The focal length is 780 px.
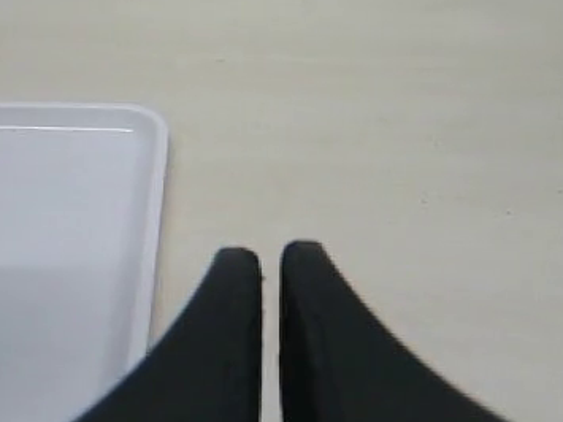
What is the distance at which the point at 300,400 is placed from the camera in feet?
0.31

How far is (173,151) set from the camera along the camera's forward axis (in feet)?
1.48

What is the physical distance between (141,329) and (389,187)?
166mm

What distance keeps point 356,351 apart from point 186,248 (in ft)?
1.02

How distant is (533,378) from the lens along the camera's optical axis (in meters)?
0.35

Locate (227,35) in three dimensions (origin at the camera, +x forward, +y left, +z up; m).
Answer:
(0.561, 0.039, 0.128)

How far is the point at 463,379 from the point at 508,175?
0.501 feet

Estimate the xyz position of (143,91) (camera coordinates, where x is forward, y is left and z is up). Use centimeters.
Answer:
(49.8, 8.9, 7.7)

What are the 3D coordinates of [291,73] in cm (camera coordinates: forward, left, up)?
(52.6, -0.7, 9.3)

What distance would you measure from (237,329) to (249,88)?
1.406 ft

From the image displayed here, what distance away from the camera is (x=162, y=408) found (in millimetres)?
73

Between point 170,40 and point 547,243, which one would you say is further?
point 170,40

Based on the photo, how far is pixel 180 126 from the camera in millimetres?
470

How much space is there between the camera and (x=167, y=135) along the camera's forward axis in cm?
44.7

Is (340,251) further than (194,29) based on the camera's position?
No

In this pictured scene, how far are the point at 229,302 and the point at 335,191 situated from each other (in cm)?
34.0

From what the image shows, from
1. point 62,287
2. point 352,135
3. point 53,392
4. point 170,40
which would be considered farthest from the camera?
point 170,40

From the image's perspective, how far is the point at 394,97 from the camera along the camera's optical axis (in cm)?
51.1

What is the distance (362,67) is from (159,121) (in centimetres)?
16.0

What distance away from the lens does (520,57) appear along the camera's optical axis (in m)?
0.56

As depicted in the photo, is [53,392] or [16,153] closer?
[53,392]

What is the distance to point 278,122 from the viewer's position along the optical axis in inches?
18.90

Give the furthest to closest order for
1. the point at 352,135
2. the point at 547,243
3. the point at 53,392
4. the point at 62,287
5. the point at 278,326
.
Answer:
the point at 352,135 → the point at 547,243 → the point at 62,287 → the point at 53,392 → the point at 278,326
